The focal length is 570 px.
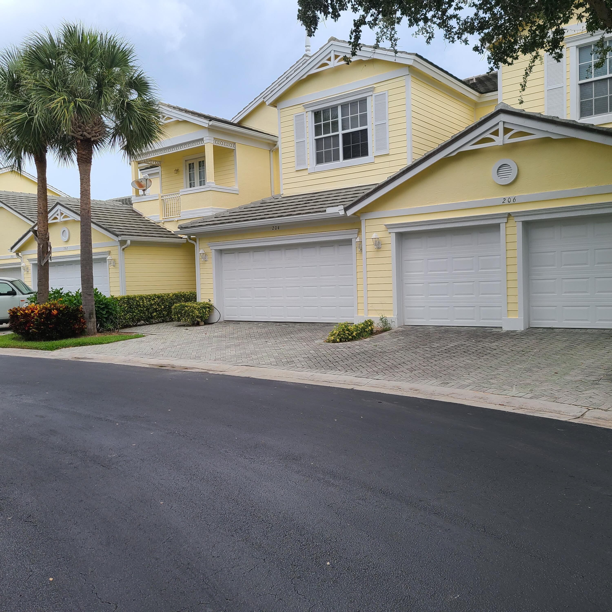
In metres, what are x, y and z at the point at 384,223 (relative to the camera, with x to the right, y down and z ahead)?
(2.00, -2.13, 14.65)

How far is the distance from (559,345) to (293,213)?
841cm

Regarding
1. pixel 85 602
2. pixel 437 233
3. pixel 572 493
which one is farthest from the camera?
pixel 437 233

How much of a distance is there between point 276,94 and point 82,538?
17.0 m

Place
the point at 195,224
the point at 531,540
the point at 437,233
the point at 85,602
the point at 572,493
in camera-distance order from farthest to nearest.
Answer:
the point at 195,224 → the point at 437,233 → the point at 572,493 → the point at 531,540 → the point at 85,602

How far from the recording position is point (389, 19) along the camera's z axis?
409 inches

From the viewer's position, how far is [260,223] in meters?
17.2

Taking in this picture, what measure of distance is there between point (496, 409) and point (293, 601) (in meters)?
4.81

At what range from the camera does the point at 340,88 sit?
17.5 metres

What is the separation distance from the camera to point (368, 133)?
56.2 feet

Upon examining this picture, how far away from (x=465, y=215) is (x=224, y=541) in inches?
435

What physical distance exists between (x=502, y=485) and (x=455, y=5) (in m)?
9.18

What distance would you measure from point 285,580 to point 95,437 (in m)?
3.60

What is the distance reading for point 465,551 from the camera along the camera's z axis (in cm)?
357

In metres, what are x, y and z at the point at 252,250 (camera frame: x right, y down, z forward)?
(-1.72, -1.78, 18.23)

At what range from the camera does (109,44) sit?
15.1 meters

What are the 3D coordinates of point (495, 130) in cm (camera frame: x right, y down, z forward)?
(416, -386, 1255)

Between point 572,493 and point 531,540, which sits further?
point 572,493

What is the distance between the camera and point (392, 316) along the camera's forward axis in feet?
47.8

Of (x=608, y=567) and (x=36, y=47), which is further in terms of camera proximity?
(x=36, y=47)

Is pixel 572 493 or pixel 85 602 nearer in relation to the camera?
pixel 85 602

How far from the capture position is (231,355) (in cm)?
1220

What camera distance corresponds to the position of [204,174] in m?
22.6
